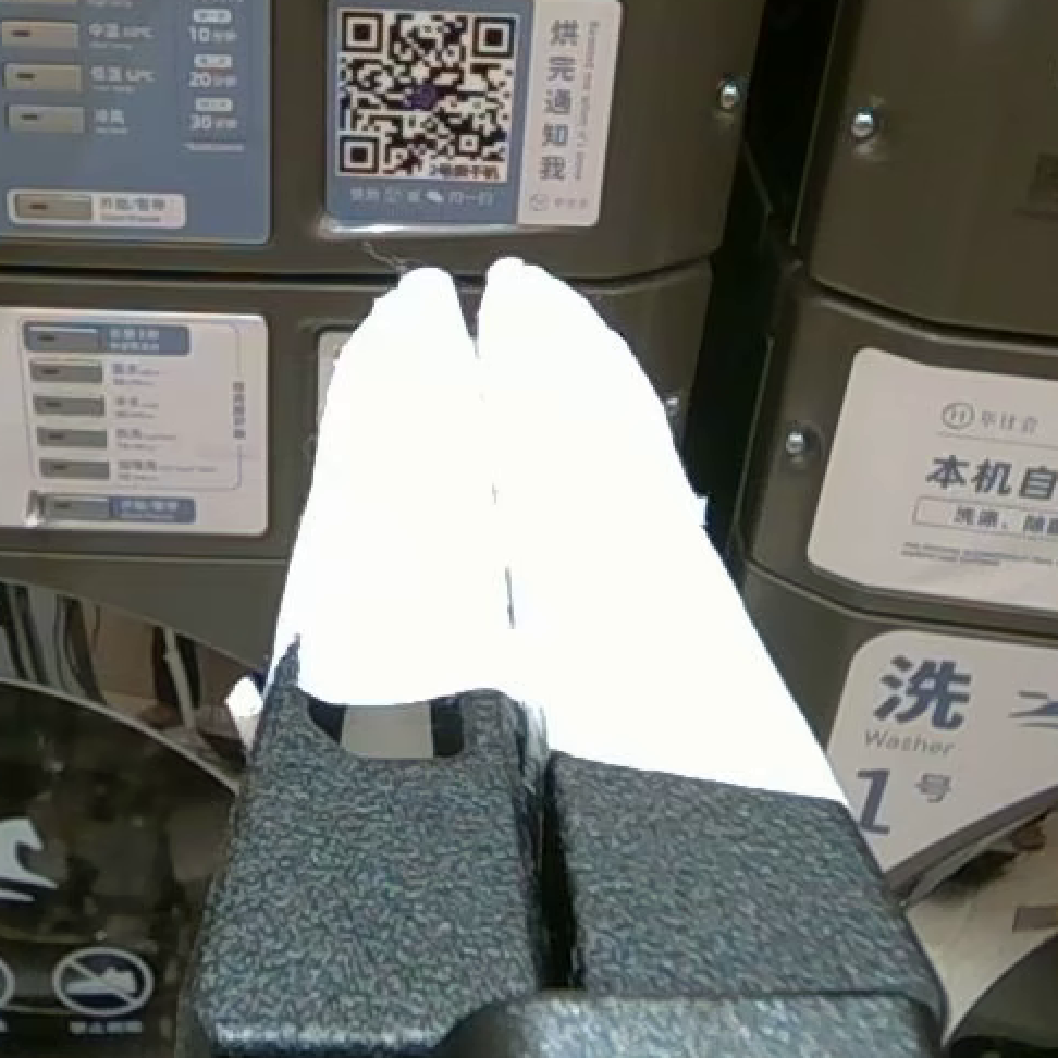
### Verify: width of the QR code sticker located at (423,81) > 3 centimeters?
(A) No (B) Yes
B

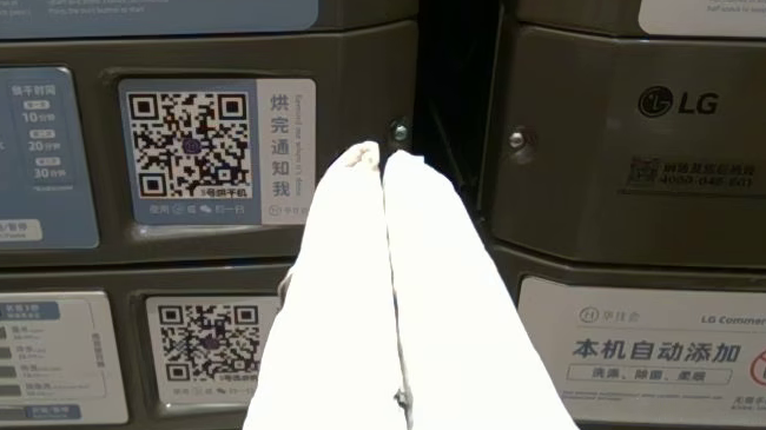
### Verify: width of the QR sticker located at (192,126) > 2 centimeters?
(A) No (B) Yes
B

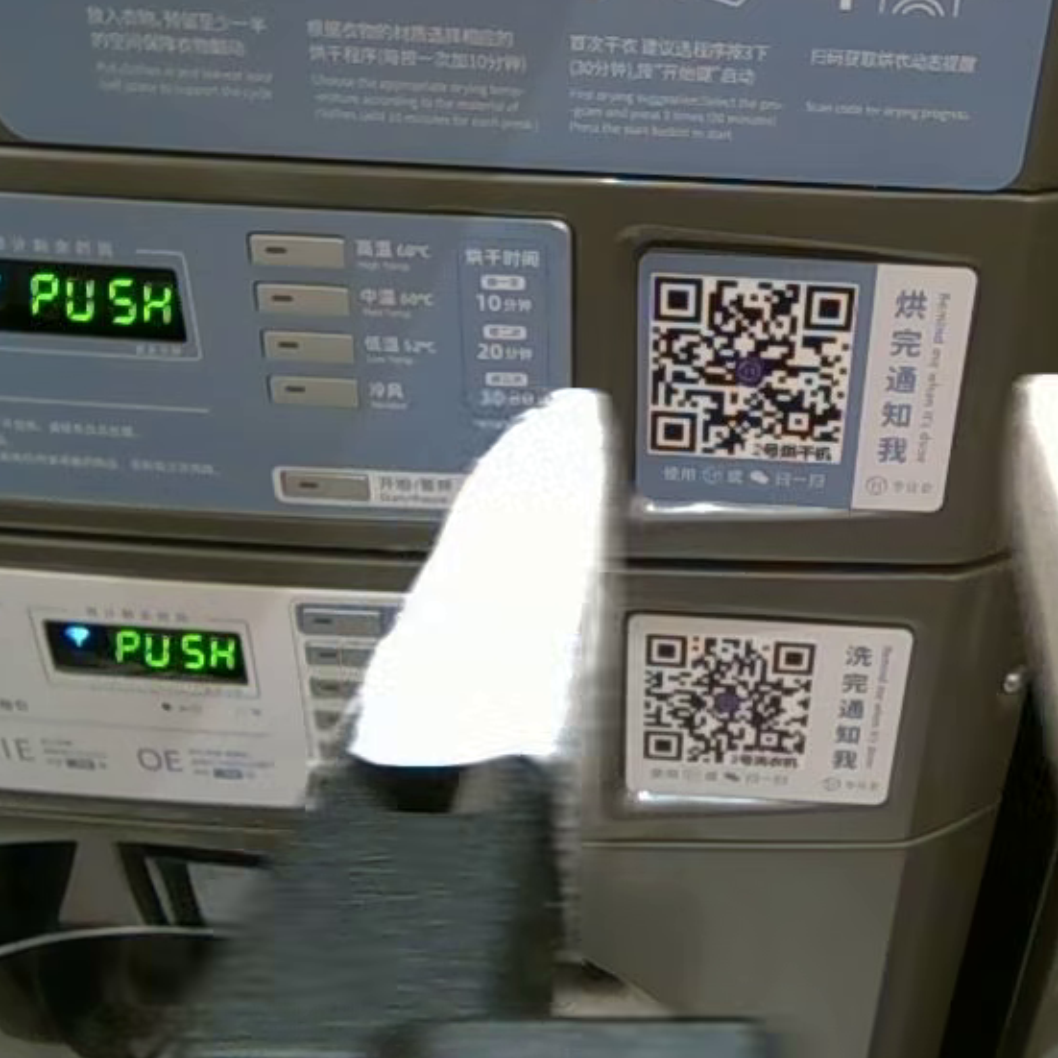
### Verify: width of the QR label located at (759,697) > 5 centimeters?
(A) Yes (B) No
A

